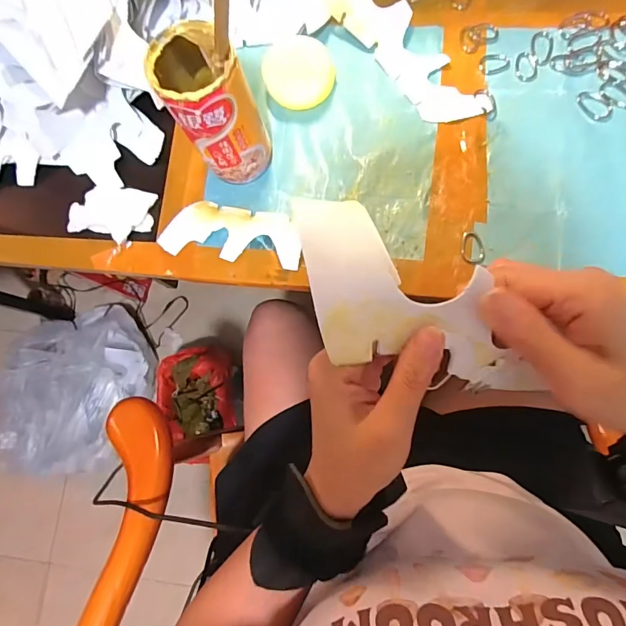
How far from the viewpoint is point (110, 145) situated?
1.431 feet

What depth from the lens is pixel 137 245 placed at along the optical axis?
42.3 centimetres

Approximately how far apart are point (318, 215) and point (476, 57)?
325 mm

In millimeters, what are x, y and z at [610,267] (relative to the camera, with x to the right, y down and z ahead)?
(262, -40, 353)

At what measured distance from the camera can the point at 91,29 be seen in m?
0.369

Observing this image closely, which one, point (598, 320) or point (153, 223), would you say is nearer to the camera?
point (598, 320)

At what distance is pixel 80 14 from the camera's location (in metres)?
0.366

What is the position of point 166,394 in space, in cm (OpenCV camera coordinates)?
(-35.4, 20.1, 102.8)

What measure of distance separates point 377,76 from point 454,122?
91 mm

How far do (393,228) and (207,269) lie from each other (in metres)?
0.181

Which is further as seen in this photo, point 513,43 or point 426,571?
point 513,43

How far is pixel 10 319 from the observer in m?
1.324

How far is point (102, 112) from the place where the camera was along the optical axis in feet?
1.437

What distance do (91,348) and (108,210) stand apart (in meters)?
0.784

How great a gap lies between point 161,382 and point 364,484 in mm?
893

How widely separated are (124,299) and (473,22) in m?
1.160

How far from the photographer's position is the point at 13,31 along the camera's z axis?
37.4 cm

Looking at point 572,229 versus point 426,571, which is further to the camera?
point 572,229

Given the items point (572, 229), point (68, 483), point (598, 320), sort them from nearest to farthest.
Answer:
1. point (598, 320)
2. point (572, 229)
3. point (68, 483)

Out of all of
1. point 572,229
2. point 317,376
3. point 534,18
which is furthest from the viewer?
point 534,18

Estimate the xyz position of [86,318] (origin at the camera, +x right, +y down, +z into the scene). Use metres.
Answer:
(-0.618, 0.018, 1.179)

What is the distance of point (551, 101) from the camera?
38.8 centimetres

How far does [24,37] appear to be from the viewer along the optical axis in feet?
1.232
